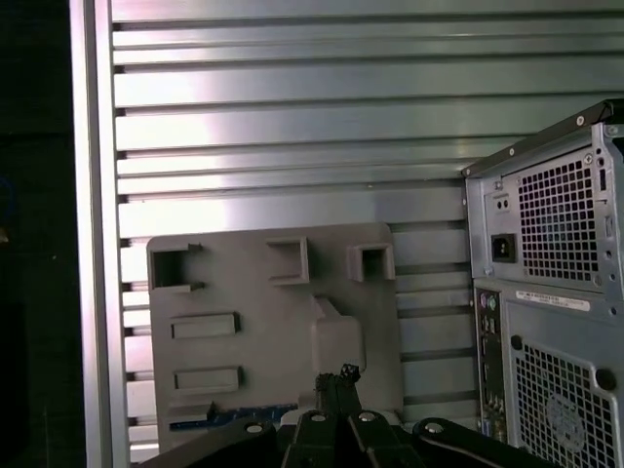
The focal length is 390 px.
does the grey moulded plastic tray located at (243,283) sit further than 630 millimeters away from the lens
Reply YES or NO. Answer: NO.
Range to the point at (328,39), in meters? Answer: Around 0.357 meters.
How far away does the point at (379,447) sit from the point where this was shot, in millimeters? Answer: Around 98 millimeters.
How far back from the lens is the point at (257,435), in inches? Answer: Somewhere near 4.2 inches.
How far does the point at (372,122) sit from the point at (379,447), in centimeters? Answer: The distance is about 30.7 centimeters.
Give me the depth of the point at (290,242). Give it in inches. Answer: Maybe 12.1 inches.
